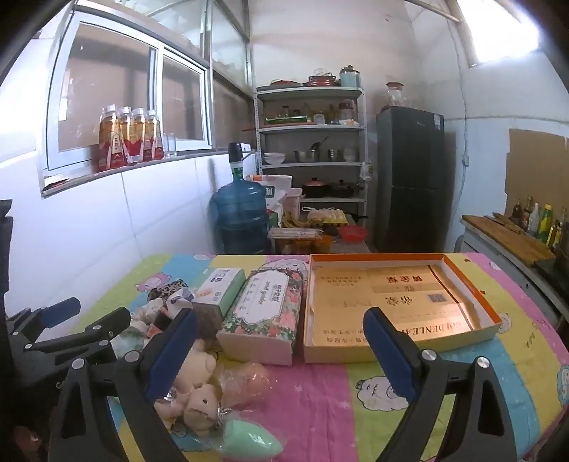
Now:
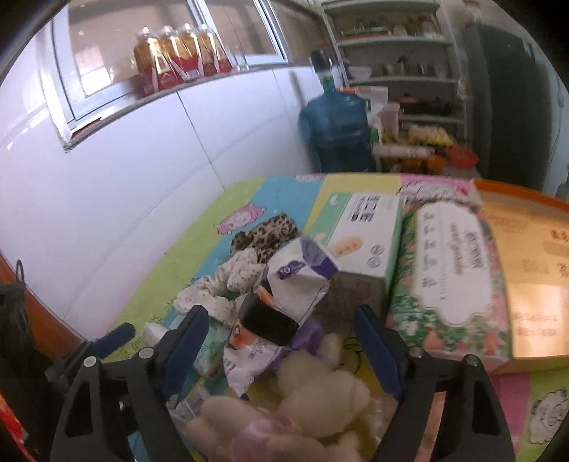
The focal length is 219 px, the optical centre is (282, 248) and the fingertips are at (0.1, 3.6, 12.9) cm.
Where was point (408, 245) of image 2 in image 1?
[240, 293]
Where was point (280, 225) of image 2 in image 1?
[178, 286]
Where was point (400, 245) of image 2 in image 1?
[238, 293]
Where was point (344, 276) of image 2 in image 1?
[201, 305]
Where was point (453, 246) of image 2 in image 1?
[263, 292]
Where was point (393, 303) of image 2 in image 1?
[225, 317]
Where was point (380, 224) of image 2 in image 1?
[223, 283]
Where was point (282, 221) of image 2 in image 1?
[179, 284]
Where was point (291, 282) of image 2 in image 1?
[175, 304]
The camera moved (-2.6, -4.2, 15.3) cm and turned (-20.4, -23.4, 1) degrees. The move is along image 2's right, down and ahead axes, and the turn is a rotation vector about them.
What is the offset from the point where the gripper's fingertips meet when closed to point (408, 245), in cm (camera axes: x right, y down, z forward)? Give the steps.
Match in image 1: (240, 293)
Lens distortion: too large to triangulate
Depth ≈ 13.5 cm
Right of the camera ≈ 8.8 cm
Down from the camera ≈ -0.2 cm
From the fingertips = (right, down, depth) − fingertips = (8.8, -0.2, 13.5) − (0.1, 3.6, 12.9) = (8.7, -3.8, 0.6) cm
Is that point where the fingertips would close? no
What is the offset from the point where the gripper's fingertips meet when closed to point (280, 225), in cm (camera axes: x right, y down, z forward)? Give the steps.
Match in image 1: (178, 286)
Lens distortion: too large to triangulate
Depth ≈ 25.2 cm
Right of the camera = (x − centre x) × depth ÷ focal length = (280 − 282) × 25.2 ÷ 219 = -0.2 cm
Down from the camera = (y − centre y) × depth ÷ focal length = (225 − 248) × 25.2 ÷ 219 = -2.6 cm
From the fingertips = (right, down, depth) − fingertips = (-0.2, -2.6, 25.2) − (0.1, 3.6, 12.9) = (-0.3, -6.2, 12.3) cm
Is that point where the fingertips would close? no
